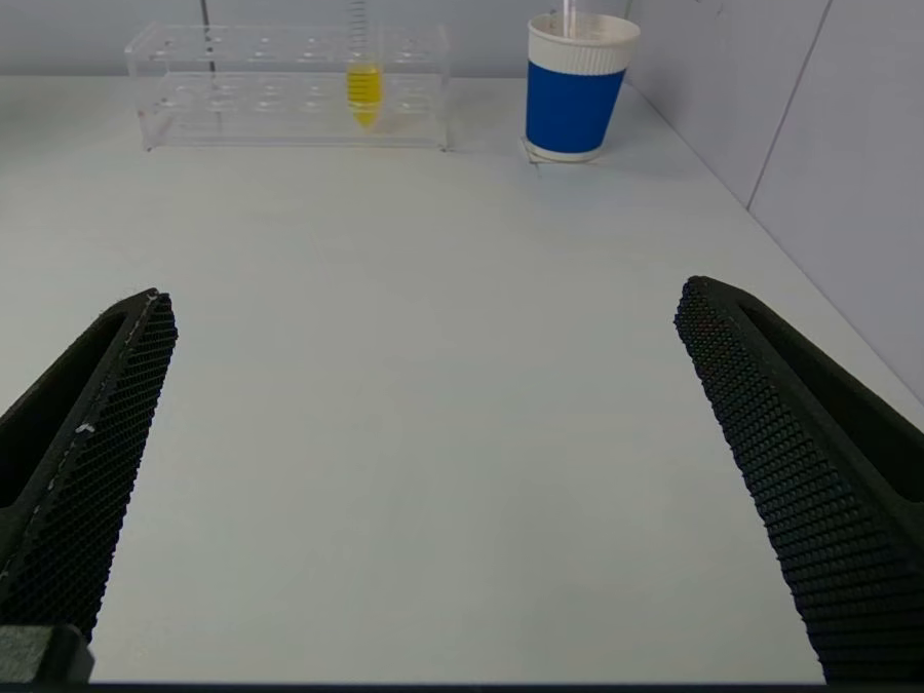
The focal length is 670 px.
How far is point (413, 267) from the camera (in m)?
0.391
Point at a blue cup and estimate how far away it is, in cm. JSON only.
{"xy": [577, 65], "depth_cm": 45.3}
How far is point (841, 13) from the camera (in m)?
0.361
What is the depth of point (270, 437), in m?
0.286
